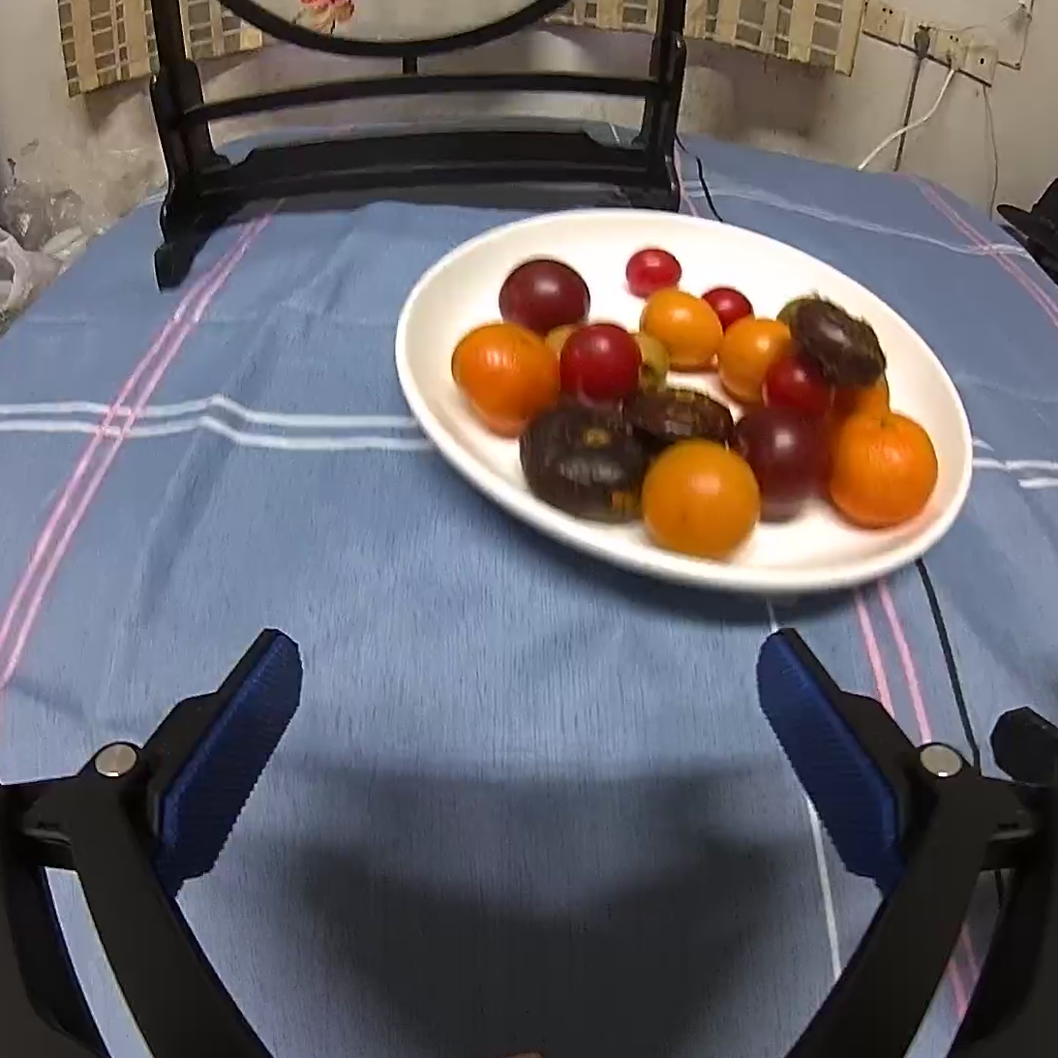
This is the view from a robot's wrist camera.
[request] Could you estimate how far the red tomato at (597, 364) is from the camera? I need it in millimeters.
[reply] 215 mm
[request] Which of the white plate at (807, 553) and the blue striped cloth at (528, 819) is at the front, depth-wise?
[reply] The blue striped cloth
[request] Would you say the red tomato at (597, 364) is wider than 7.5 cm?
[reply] No
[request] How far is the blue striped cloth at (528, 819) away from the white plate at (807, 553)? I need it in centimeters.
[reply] 13.1 cm
